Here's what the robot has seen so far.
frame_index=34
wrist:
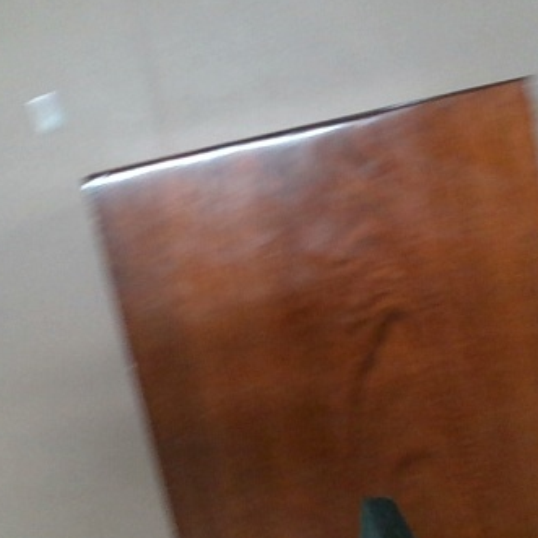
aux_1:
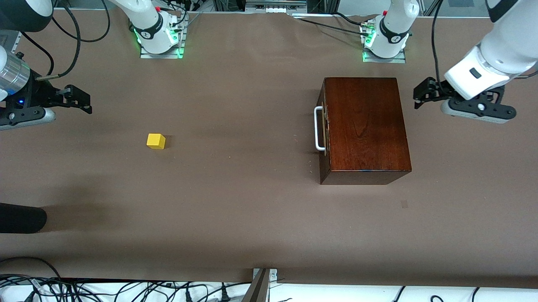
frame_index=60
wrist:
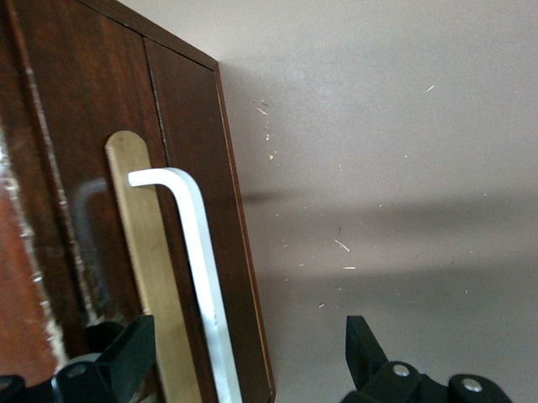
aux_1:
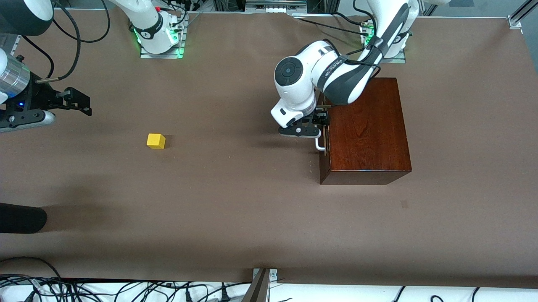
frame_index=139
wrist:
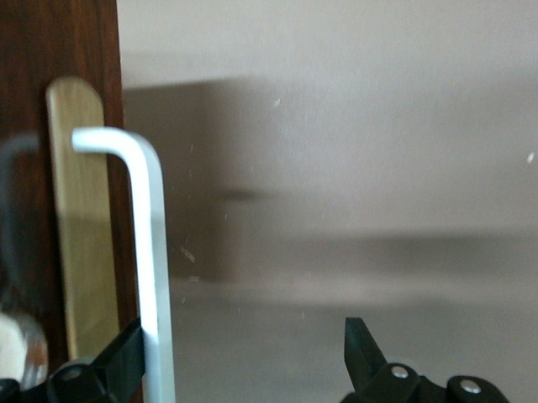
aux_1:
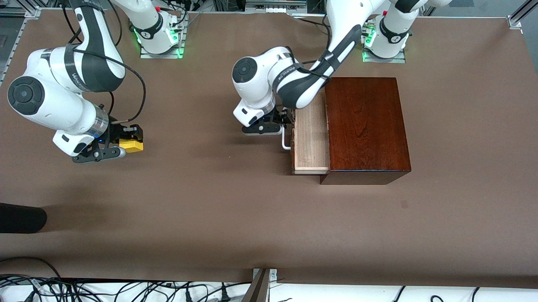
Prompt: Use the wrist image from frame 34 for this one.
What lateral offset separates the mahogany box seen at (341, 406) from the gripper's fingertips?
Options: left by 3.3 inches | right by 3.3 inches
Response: right by 3.3 inches

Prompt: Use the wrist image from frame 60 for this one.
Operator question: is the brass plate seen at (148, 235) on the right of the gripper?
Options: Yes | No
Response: No

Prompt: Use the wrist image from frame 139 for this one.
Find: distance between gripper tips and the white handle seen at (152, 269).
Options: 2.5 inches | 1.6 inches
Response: 2.5 inches

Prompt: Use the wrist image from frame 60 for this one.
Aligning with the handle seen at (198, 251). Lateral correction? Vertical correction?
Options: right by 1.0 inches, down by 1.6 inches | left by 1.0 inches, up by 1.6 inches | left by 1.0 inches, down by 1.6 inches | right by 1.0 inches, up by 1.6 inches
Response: left by 1.0 inches, up by 1.6 inches

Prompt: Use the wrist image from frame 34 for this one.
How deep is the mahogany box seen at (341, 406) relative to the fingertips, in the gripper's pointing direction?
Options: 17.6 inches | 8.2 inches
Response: 8.2 inches

